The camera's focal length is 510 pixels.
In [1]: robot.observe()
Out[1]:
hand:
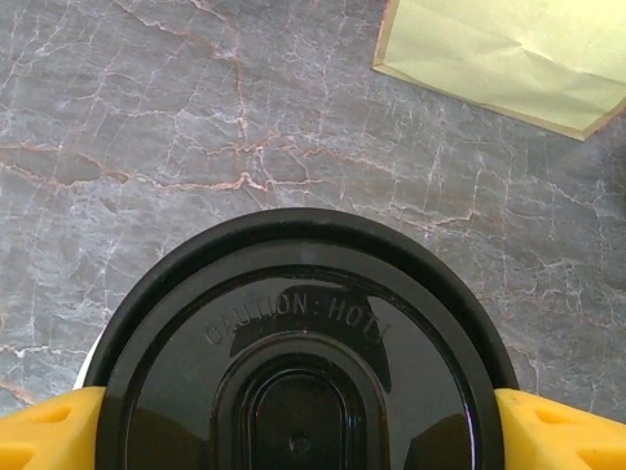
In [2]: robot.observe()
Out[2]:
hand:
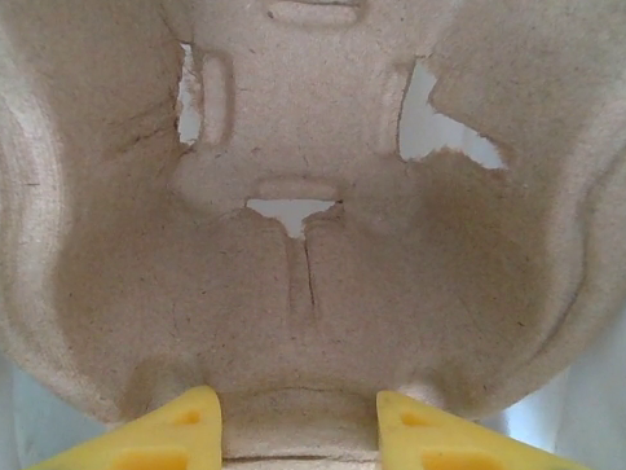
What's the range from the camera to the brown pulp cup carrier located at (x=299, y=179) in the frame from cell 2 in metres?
0.119
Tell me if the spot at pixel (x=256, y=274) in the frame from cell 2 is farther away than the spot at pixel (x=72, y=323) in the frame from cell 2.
Yes
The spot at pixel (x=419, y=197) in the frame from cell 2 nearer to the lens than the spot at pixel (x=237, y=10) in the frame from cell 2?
No
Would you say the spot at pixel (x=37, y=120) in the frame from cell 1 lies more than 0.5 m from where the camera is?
No
